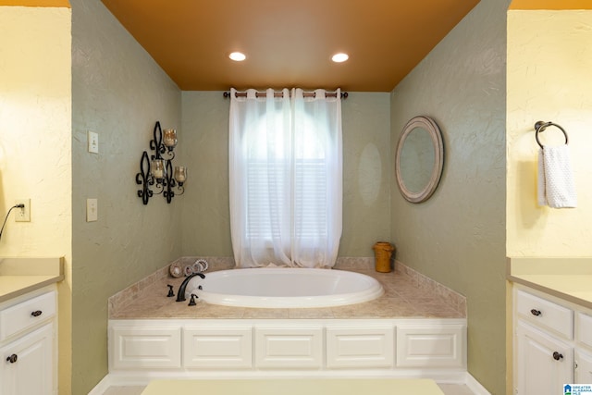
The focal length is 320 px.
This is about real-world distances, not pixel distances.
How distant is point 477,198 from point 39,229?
238 centimetres

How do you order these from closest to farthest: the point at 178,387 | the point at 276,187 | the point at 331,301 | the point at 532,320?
the point at 178,387 → the point at 532,320 → the point at 331,301 → the point at 276,187

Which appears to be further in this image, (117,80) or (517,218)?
(117,80)

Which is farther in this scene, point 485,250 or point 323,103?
point 323,103

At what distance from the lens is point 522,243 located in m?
1.64

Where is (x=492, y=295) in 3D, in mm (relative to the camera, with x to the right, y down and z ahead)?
(1067, 532, 1727)

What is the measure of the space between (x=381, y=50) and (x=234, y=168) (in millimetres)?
1661

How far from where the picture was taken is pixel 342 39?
7.27 feet

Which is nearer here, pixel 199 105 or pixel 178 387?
pixel 178 387

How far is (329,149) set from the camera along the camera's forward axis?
316 cm

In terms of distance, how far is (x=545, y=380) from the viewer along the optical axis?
1429 mm

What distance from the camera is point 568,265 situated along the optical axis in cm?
163

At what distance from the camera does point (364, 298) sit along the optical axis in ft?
7.36

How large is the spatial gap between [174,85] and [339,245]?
2.26m

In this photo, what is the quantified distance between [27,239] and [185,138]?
5.99 ft

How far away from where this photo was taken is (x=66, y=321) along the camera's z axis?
1614 millimetres

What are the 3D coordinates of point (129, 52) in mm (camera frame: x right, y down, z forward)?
(-1134, -986, 2160)

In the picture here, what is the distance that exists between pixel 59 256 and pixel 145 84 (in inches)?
55.4

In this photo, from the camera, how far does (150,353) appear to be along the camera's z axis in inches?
77.3

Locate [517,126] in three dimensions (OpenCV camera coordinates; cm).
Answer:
(114, -37, 164)

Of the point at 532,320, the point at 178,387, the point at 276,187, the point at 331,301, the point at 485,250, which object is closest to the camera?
the point at 178,387

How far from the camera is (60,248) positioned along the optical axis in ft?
5.30

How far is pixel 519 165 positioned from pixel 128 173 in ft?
7.69
